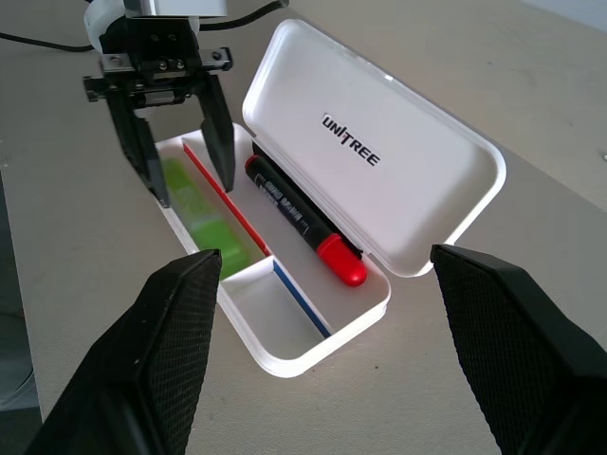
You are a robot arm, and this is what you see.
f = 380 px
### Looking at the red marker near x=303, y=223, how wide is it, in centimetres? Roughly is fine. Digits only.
2

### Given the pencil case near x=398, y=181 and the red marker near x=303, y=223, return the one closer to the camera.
pencil case

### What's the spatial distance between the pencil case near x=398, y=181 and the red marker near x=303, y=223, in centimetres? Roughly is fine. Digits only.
9

